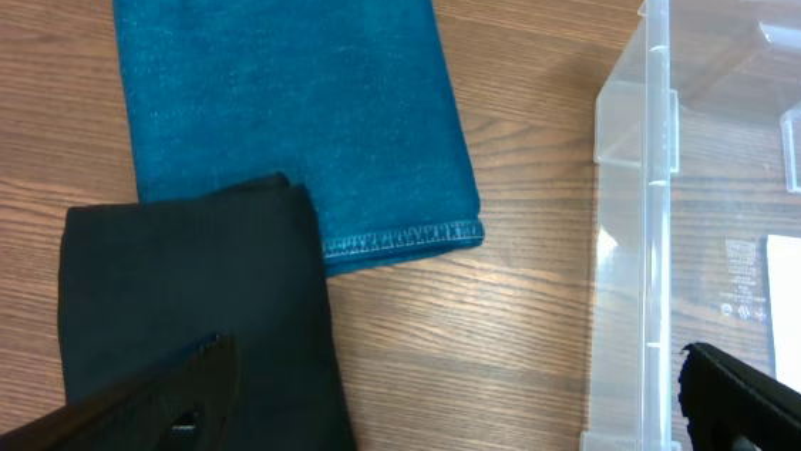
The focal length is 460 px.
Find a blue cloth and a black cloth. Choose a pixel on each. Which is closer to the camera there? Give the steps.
Blue cloth: at (282, 64), depth ≈ 32.3 cm
Black cloth: at (185, 268), depth ≈ 25.7 cm
Compare the depths: 25.7 < 32.3
Closer: black cloth
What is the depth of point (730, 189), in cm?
38.5
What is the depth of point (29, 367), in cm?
30.4
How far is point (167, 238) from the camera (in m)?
0.26
